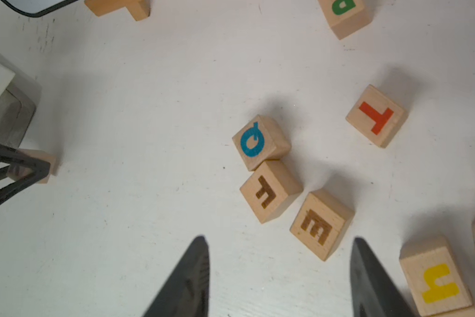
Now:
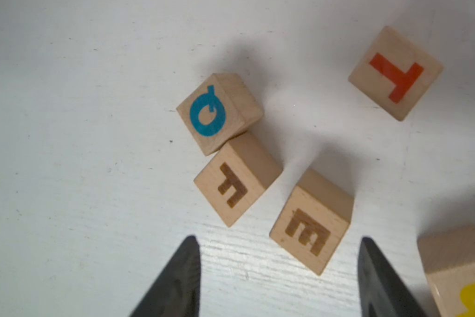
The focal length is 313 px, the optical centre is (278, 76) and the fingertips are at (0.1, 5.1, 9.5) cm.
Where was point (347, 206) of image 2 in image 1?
[348, 214]
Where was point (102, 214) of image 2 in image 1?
[168, 223]
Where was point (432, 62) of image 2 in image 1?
[398, 107]
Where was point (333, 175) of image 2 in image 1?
[339, 194]
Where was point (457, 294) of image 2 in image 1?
[421, 275]
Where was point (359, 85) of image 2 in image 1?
[352, 122]
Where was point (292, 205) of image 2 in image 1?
[306, 207]
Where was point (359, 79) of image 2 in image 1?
[352, 119]
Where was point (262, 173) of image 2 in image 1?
[287, 185]
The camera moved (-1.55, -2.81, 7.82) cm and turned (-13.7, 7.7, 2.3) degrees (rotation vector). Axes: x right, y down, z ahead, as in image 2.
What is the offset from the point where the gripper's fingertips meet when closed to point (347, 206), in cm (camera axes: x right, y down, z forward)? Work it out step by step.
Match in image 1: (348, 214)
Lens distortion: small
Corrected for the turn = (348, 214) rotated by (13.7, -7.7, -2.3) degrees = (305, 128)
Disparity in y = 128 - 206 = -78 px
Pixels from centre = 128 - 76 = 52 px
Depth = (focal length * move down - pixels from centre * move ahead) / disparity = (313 * (-2.81) - 52 * 7.82) / (-78) = (-879.53 - 406.64) / (-78) = -1286.17 / (-78) = 16.5 cm
Right of the camera ≈ 3.6 cm
Down from the camera ≈ 6.3 cm
From the fingertips = (right, down, depth) - fingertips = (3.6, 6.3, 16.5) - (0.1, 5.1, 9.5) = (3.5, 1.2, 7.0) cm
Is that point where the fingertips would close? no
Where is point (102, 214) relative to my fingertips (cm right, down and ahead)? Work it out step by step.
Match in image 1: (168, 223)
Lens distortion: small
Corrected for the turn = (168, 223) rotated by (13.7, -7.7, -2.3) degrees = (134, 150)
Disparity in y = 150 - 214 = -64 px
Pixels from centre = 150 - 76 = 74 px
Depth = (focal length * move down - pixels from centre * move ahead) / disparity = (313 * (-2.81) - 74 * 7.82) / (-64) = (-879.53 - 578.68) / (-64) = -1458.21 / (-64) = 22.8 cm
Right of the camera ≈ -12.9 cm
Down from the camera ≈ 9.4 cm
From the fingertips = (right, down, depth) - fingertips = (-12.9, 9.4, 22.8) - (0.1, 5.1, 9.5) = (-13.0, 4.3, 13.3) cm
Is that point where the fingertips would close? no
